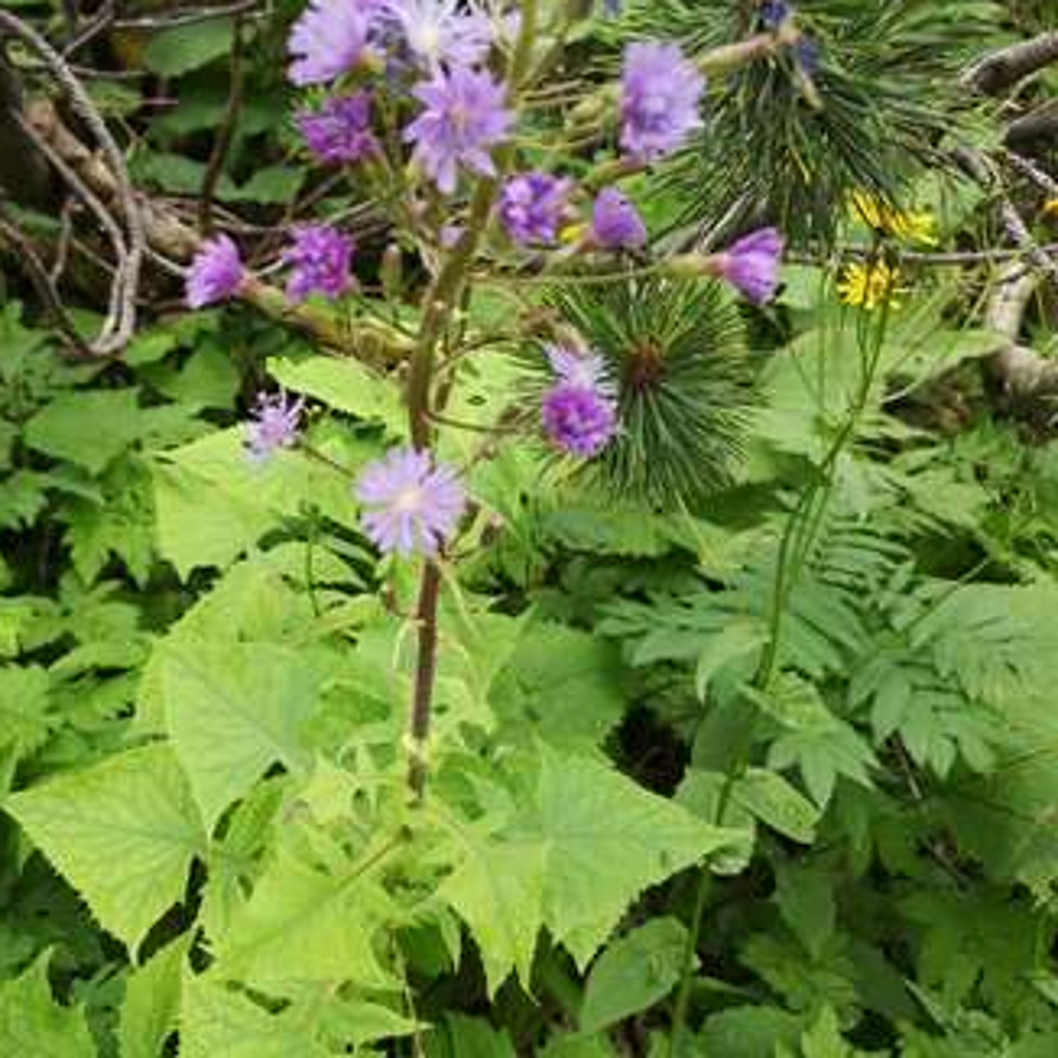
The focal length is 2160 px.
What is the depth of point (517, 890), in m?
0.546
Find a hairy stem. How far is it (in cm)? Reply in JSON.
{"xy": [423, 676], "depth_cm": 56.3}
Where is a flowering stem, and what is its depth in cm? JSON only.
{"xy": [423, 387], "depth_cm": 52.5}
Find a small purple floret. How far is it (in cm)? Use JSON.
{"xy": [459, 124], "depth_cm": 46.9}
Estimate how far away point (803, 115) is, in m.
0.538
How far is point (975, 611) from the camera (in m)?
0.720
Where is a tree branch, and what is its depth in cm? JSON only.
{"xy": [1040, 53], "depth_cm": 69.7}
